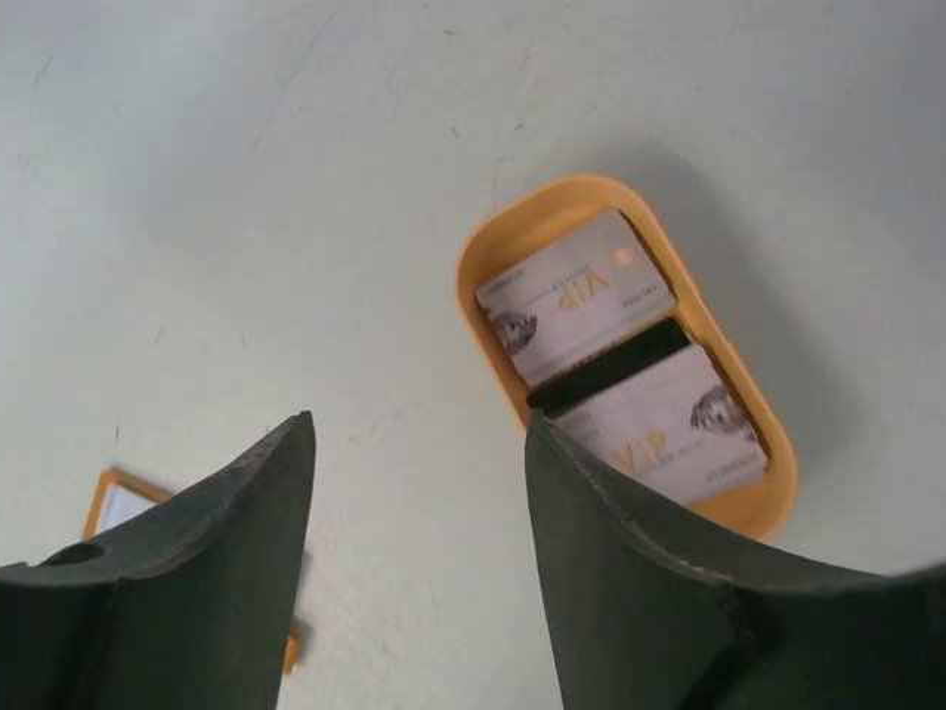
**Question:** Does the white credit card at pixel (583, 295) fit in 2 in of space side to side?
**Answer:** no

